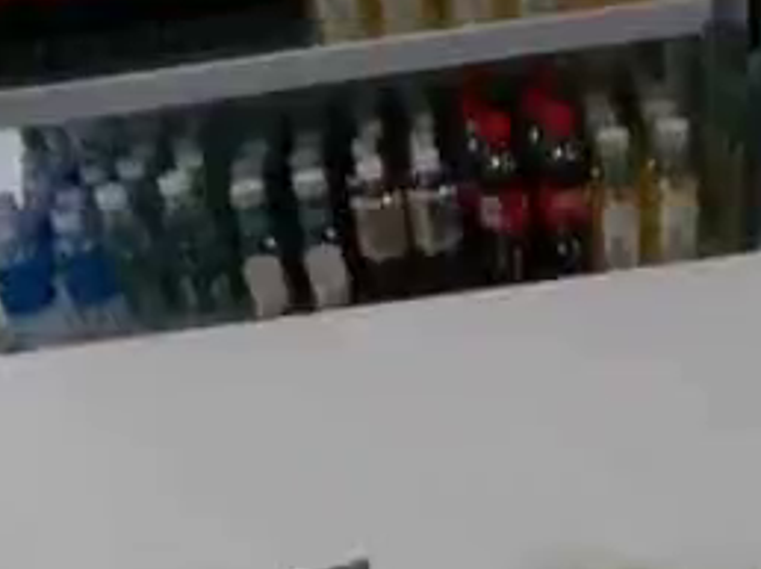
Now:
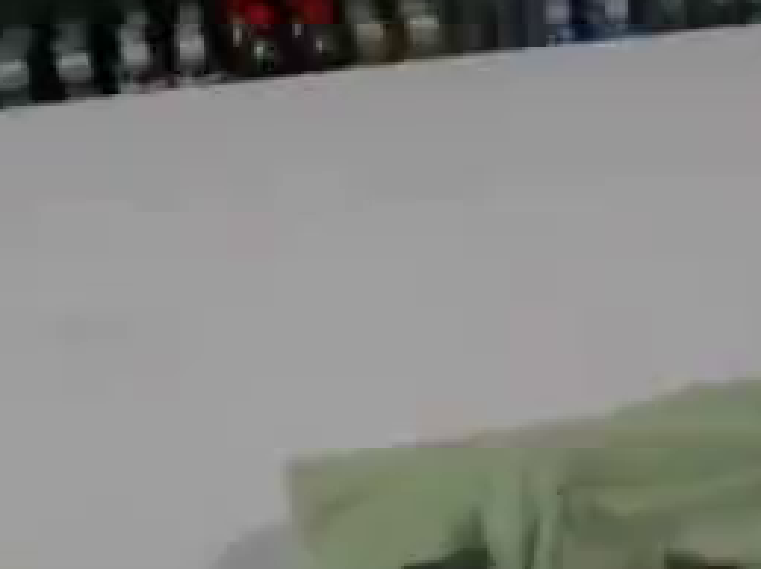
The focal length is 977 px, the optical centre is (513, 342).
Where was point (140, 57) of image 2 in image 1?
[374, 171]
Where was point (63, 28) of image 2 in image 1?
[299, 140]
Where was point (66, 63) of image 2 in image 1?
[301, 178]
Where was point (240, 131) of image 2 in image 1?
[510, 364]
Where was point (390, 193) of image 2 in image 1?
[722, 488]
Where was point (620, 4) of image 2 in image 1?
out of view
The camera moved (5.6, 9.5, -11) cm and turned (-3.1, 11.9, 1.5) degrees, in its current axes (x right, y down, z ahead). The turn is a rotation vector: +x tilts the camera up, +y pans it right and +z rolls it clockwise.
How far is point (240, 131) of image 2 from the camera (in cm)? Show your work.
In image 1: (510, 364)
Lens distortion: small
Corrected for the turn = (510, 364) rotated by (3.1, -11.9, -1.5) degrees = (304, 314)
Parallax in y = 314 - 131 = 183 px
Pixels from centre = 314 - 342 = -28 px
Depth = (focal length * move down - pixels from centre * move ahead) / parallax = (977 * 9.5 - (-28) * (-11)) / 183 = (9281.5 - 308) / 183 = 8973.5 / 183 = 49.0 cm
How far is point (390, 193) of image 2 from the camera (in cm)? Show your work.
In image 1: (722, 488)
Lens distortion: small
Corrected for the turn = (722, 488) rotated by (3.1, -11.9, -1.5) degrees = (518, 429)
Parallax in y = 429 - 193 = 236 px
Pixels from centre = 429 - 342 = 87 px
Depth = (focal length * move down - pixels from centre * move ahead) / parallax = (977 * 9.5 - 87 * (-11)) / 236 = (9281.5 - (-957)) / 236 = 10238.5 / 236 = 43.4 cm
